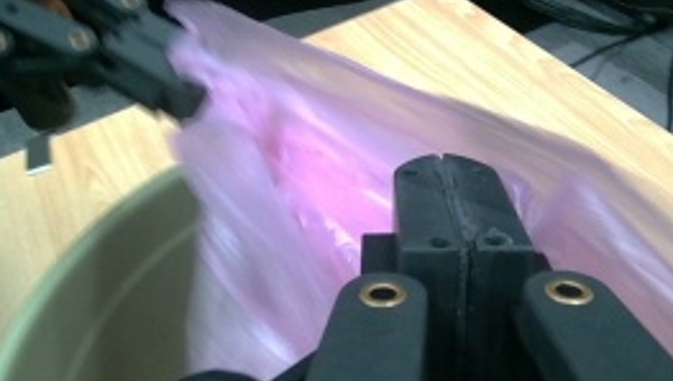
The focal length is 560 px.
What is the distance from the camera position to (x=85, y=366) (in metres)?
0.228

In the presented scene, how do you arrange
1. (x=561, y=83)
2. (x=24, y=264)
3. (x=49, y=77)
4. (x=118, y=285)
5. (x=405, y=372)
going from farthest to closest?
(x=561, y=83) → (x=24, y=264) → (x=118, y=285) → (x=49, y=77) → (x=405, y=372)

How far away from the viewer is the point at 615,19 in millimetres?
1615

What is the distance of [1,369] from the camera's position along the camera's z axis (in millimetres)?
195

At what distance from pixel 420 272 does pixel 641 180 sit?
0.456m

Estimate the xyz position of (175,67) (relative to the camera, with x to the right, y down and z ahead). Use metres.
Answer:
(-0.049, -0.038, 0.174)

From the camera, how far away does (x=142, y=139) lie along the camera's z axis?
564 millimetres

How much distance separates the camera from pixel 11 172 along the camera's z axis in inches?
21.75

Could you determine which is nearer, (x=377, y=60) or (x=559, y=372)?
(x=559, y=372)

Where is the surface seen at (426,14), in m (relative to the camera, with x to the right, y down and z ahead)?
(0.110, -0.214, 0.657)

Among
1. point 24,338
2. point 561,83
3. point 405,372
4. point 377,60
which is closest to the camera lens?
point 405,372

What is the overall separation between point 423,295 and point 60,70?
15.5 cm

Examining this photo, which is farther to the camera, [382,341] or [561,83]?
[561,83]

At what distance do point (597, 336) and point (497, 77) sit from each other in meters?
0.543

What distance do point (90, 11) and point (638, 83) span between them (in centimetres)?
160.8

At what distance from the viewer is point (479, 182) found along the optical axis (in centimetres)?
9.8

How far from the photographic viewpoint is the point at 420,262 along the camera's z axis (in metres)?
0.077

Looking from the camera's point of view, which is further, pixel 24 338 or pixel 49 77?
pixel 24 338

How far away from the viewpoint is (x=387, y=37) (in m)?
0.634

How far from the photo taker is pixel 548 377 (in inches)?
2.40

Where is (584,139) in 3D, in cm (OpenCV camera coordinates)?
(23.2, -4.8, 49.6)

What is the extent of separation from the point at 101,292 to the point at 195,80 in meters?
0.109

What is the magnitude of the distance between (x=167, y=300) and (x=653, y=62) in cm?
166.5
